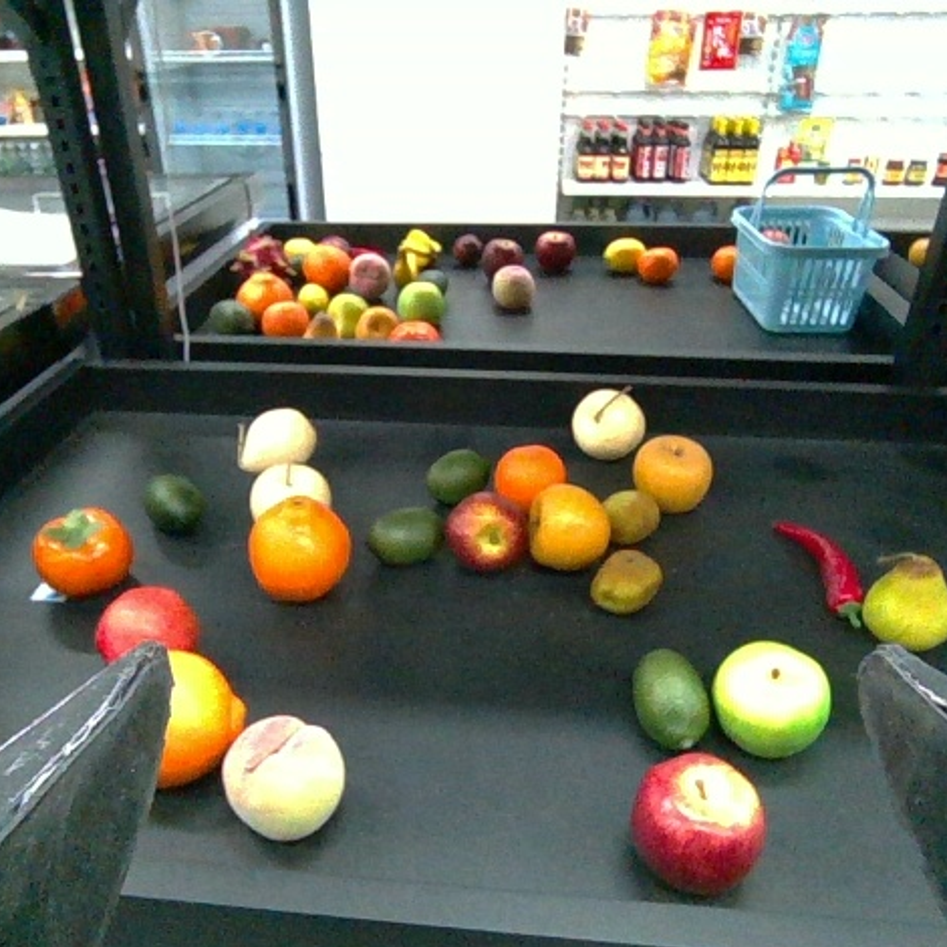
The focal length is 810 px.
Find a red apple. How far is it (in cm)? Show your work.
Location: (698, 823)
Opposite edges: (652, 869), (744, 776)
Span in the image = √((744 - 652)² + (869 - 776)²) = 131 px
True span ≈ 8.1 cm
Distance = focal length · true span / span in the image = 810 · 8.1 / 131 = 50.1 cm
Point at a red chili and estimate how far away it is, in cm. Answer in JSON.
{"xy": [837, 573], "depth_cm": 75.9}
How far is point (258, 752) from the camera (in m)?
0.516
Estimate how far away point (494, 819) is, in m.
0.555
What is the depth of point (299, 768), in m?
0.508
